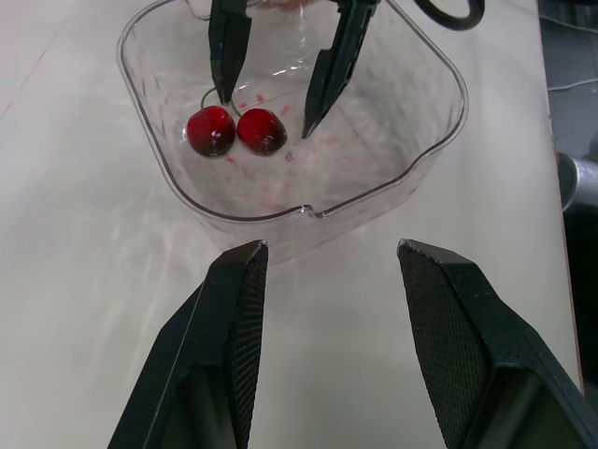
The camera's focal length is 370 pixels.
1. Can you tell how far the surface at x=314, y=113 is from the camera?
21.5 cm
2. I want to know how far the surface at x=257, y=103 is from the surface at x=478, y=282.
23.8 cm
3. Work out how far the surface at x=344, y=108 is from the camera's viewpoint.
27.7 cm
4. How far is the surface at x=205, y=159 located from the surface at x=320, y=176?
8.0 cm
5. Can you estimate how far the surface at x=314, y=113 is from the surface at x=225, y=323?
17.3 cm
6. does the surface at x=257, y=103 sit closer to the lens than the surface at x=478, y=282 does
No
